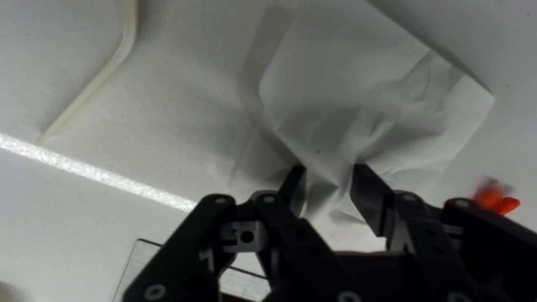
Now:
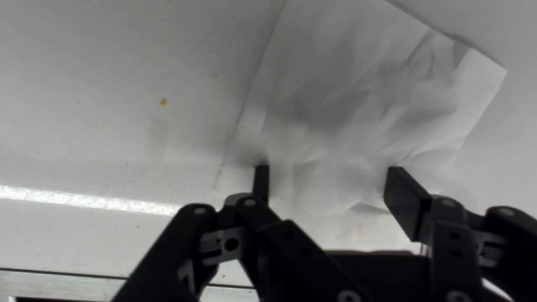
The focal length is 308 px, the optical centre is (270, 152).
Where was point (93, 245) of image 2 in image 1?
hidden
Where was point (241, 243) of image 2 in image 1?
on the gripper
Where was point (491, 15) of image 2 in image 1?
out of view
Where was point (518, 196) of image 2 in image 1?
out of view
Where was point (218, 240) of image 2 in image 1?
on the gripper
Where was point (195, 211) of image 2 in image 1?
on the gripper
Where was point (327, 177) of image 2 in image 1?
hidden
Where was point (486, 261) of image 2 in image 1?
on the gripper
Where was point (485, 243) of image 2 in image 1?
on the gripper
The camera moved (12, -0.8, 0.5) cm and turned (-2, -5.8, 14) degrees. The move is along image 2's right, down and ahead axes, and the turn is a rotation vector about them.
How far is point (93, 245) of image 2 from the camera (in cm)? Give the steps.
Same point in image 1: hidden, so can't triangulate
Depth ≈ 17.3 cm
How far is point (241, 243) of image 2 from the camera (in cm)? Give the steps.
Same point in image 1: it moves with the camera, so can't triangulate
Depth ≈ 11.8 cm
